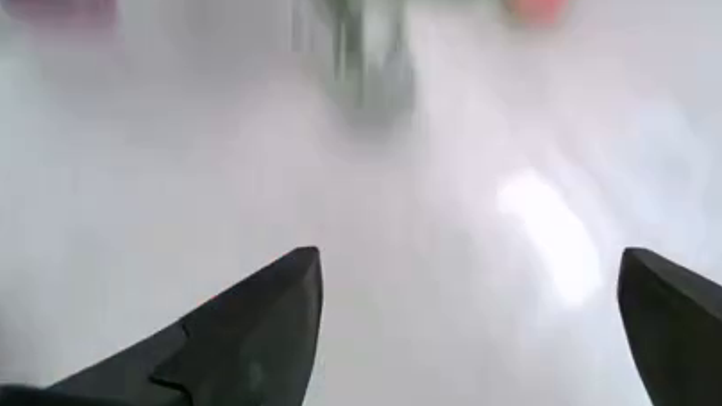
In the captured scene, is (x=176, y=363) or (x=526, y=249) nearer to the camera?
(x=176, y=363)

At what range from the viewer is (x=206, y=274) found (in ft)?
1.269

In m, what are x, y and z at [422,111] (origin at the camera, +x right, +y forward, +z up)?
(0.043, 0.391, 0.062)

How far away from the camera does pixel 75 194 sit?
1.372 ft

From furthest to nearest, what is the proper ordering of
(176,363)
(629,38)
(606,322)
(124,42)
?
1. (124,42)
2. (629,38)
3. (606,322)
4. (176,363)

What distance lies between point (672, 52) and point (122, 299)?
40.2 cm

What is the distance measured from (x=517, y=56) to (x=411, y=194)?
4.83 inches

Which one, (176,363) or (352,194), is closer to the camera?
(176,363)

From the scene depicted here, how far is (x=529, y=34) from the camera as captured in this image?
392 millimetres

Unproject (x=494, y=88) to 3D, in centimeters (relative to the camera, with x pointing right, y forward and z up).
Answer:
(9.2, 38.6, 7.8)

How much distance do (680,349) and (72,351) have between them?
0.390 metres

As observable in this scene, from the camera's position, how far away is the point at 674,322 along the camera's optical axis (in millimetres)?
82

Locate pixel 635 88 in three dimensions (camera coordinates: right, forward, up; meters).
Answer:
(0.185, 0.369, 0.077)

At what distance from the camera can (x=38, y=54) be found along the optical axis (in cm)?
45.5

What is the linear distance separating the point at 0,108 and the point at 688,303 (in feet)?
1.607

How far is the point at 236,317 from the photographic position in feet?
0.254

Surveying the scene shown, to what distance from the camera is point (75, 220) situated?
0.413m

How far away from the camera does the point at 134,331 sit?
0.385m

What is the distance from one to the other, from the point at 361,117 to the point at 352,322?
13.7 cm

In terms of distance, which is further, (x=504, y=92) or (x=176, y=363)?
(x=504, y=92)

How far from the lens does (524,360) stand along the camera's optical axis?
0.339 meters

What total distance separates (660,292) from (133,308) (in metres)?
0.363

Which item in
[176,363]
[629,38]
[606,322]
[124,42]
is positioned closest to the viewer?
[176,363]
